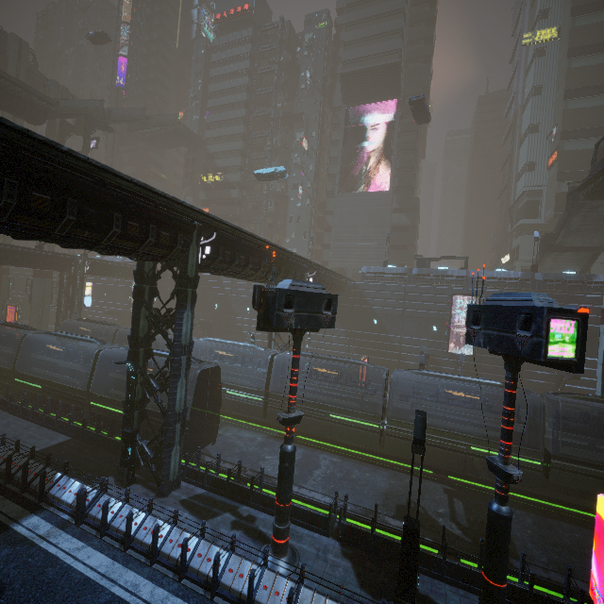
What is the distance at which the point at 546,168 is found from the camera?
153 feet

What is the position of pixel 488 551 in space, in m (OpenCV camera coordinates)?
(4.96, 6.64, 8.04)

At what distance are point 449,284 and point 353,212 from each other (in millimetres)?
21324

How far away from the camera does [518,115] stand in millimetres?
54688

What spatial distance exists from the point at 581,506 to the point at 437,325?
1991cm

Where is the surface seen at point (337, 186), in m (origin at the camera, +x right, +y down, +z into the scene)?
(5.89, -19.24, 50.25)

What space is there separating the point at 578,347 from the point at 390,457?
51.3ft

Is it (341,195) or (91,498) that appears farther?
(341,195)

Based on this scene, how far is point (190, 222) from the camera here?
1226cm

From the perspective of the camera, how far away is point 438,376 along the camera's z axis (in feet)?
61.4

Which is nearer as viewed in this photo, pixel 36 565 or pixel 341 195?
pixel 36 565

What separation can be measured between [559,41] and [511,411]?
6708 cm

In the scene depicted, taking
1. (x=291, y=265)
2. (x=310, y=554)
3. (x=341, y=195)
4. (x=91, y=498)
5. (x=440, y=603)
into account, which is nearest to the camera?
(x=440, y=603)

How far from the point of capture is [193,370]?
86.9ft

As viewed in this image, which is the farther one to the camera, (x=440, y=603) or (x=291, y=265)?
(x=291, y=265)

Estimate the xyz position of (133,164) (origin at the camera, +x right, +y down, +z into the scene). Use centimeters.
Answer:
(-3957, -3225, 7094)

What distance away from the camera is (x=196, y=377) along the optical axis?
16406 mm

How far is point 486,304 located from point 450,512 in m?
12.7

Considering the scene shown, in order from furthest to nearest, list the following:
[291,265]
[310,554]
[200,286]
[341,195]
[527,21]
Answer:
[527,21], [341,195], [200,286], [291,265], [310,554]

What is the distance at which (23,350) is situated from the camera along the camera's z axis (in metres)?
22.4

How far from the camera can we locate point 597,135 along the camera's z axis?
42219 millimetres

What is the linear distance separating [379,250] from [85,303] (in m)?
41.5

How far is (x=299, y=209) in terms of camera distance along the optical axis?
5431 cm
